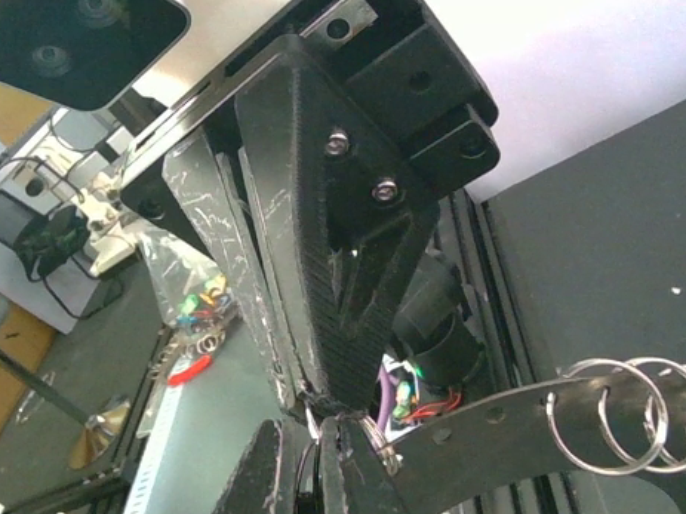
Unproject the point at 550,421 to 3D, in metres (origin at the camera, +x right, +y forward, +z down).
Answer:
(0.040, 0.118, 0.032)

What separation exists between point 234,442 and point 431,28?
0.62 meters

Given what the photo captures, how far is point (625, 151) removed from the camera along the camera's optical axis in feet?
2.14

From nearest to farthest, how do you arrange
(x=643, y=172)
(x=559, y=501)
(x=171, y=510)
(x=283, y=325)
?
(x=283, y=325), (x=559, y=501), (x=643, y=172), (x=171, y=510)

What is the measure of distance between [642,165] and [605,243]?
0.11 meters

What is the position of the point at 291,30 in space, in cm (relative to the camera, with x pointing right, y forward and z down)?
(-1.4, 15.0, -5.9)

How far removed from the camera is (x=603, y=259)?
56.3 centimetres

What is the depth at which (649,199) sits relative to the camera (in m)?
0.58

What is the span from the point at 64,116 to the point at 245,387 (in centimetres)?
48.8

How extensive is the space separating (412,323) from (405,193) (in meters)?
0.32

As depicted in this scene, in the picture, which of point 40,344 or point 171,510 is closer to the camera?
point 171,510

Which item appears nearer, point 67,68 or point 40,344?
point 67,68

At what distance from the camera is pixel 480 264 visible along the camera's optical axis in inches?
25.80

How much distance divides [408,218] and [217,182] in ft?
0.17

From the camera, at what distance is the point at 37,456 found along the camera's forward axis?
2.73 metres

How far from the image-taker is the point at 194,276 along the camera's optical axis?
933mm

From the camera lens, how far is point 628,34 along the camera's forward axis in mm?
674

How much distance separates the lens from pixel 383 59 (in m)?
0.15

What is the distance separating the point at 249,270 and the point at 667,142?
622 millimetres

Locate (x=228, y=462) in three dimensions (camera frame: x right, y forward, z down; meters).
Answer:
(-0.132, 0.662, 0.237)

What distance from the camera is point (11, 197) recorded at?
11.377ft

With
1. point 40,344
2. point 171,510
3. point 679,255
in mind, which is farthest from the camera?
point 40,344

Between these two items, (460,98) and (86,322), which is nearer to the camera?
(460,98)
